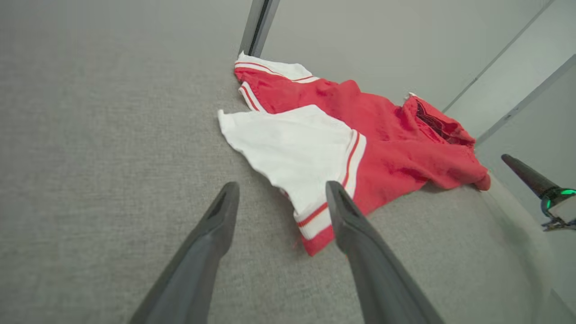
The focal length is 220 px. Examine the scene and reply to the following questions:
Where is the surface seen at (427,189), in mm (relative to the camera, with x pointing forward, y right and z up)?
(274, 175, -21)

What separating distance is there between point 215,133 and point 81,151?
0.086m

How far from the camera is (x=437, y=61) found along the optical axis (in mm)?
810

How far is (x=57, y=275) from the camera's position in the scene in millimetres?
87

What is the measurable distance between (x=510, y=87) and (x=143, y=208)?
1.338 meters

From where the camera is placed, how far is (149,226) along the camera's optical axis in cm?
11.4

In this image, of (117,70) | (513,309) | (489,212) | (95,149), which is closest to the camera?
(95,149)

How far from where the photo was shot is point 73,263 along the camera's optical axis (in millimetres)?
91

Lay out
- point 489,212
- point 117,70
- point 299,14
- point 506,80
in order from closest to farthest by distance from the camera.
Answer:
point 117,70 < point 489,212 < point 299,14 < point 506,80

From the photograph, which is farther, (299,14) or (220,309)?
(299,14)

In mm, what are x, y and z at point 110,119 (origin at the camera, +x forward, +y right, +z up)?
(147, -124, 37)

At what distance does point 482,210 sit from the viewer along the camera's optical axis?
1.047 feet

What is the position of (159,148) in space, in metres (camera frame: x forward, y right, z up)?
(0.148, -0.089, 0.017)

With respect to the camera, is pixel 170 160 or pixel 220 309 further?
pixel 170 160

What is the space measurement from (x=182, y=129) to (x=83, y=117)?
0.203 feet

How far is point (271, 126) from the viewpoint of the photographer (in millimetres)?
193

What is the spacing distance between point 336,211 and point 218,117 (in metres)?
0.141

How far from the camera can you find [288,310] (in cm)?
12.0

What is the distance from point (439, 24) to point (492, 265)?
2.635 feet

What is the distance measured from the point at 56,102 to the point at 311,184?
18.3 centimetres

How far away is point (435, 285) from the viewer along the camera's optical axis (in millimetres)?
181

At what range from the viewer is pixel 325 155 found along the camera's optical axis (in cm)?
18.9

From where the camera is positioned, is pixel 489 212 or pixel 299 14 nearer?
pixel 489 212
